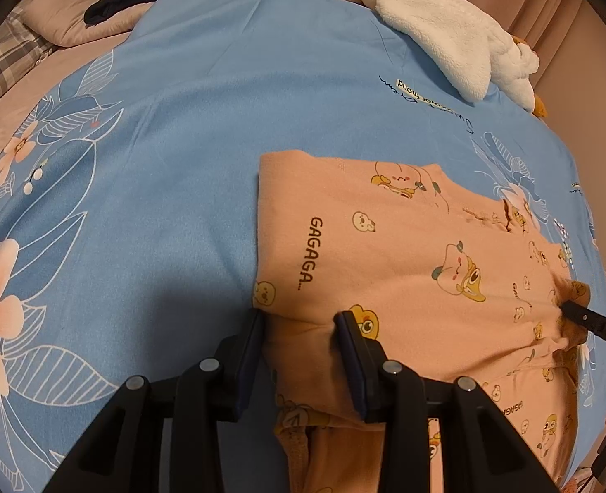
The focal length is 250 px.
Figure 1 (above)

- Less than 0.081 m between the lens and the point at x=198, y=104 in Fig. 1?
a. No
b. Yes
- a. No
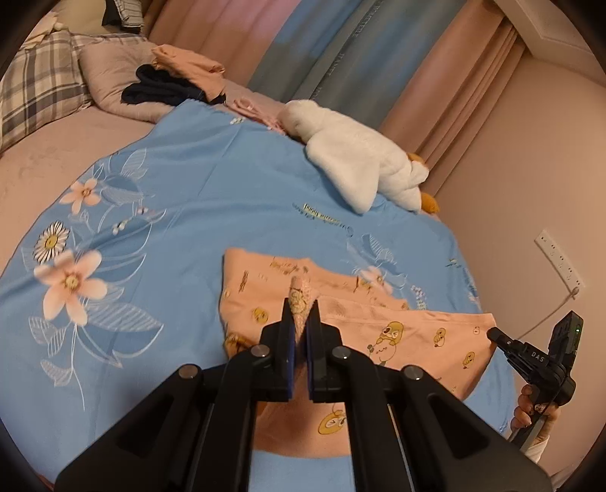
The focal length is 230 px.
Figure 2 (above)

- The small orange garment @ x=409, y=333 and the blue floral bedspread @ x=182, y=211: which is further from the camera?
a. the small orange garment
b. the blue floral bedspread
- b. the blue floral bedspread
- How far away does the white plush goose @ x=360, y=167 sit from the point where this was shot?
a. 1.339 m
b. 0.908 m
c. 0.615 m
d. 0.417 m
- c. 0.615 m
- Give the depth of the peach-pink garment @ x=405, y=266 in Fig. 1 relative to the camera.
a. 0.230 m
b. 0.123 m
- b. 0.123 m
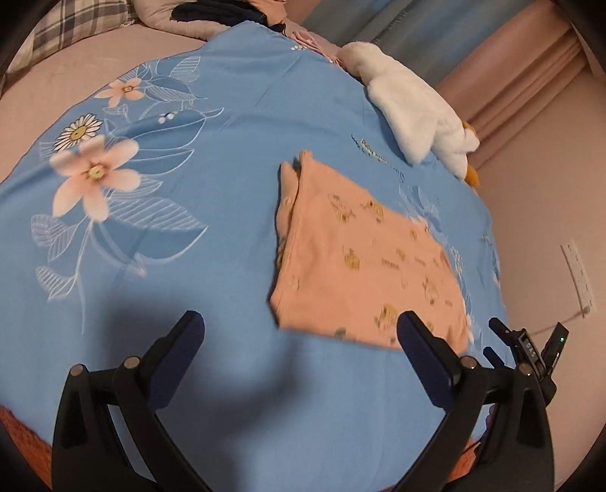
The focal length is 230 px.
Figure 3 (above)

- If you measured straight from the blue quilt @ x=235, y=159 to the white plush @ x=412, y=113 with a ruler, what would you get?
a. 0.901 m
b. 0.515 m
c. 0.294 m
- b. 0.515 m
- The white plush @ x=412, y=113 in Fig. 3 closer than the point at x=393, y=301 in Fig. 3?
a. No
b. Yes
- a. No
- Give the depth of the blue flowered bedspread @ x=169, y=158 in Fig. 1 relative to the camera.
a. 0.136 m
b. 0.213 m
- a. 0.136 m
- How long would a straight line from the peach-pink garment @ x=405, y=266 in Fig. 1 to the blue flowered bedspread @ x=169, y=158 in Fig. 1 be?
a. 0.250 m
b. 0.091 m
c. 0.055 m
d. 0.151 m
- d. 0.151 m
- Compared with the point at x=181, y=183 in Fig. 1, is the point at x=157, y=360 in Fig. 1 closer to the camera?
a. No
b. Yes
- b. Yes
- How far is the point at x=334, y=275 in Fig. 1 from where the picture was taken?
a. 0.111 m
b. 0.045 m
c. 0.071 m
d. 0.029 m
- a. 0.111 m
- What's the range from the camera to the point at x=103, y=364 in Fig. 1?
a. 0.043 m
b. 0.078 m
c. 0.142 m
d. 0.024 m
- b. 0.078 m
